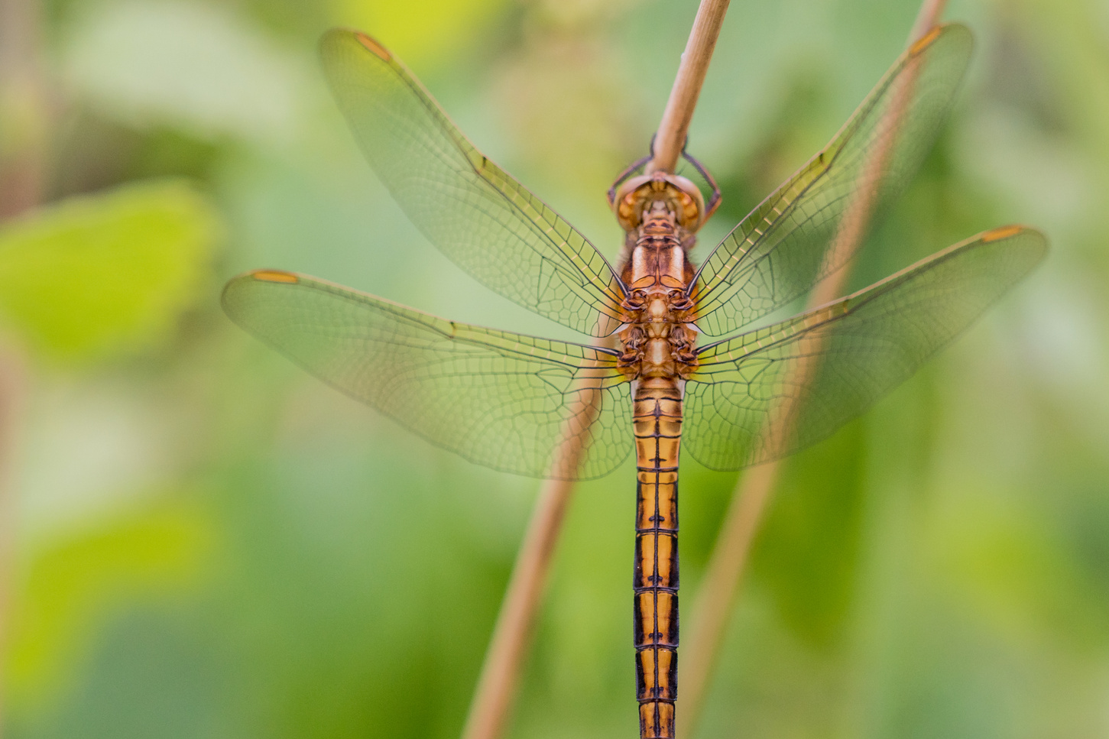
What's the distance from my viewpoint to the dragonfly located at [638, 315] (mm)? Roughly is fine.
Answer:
85
